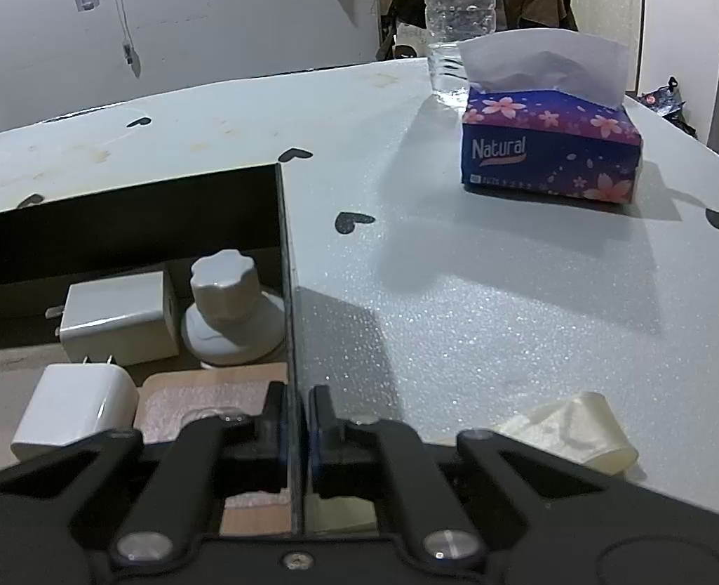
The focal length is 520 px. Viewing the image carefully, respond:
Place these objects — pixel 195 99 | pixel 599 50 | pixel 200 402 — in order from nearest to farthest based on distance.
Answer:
pixel 200 402
pixel 599 50
pixel 195 99

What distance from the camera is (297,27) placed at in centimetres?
105.6

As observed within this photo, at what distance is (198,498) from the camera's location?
0.065 meters

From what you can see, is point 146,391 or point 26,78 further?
point 26,78

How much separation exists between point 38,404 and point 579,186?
12.36 inches

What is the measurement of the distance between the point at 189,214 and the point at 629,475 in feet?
0.715

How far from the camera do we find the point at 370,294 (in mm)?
257

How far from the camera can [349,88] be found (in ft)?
1.710

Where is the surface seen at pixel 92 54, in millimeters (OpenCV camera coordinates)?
(-602, -546, 994)

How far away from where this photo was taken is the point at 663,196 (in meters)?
0.319

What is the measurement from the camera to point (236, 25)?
1.029 meters

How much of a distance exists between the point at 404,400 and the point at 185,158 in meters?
0.305

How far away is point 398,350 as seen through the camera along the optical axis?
0.742 feet

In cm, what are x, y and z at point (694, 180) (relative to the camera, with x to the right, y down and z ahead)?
(26.2, -8.1, 33.6)

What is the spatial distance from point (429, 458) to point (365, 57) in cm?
119.4

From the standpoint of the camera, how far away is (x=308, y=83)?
0.551 meters

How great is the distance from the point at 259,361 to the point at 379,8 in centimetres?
108.3

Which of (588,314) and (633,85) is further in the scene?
(633,85)

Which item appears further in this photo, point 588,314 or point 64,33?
point 64,33

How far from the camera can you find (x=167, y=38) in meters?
1.013

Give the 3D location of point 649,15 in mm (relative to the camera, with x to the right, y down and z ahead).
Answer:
(1044, -933, 1425)

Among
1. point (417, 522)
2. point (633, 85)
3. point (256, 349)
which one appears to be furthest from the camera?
point (633, 85)

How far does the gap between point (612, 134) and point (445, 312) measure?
0.157 m
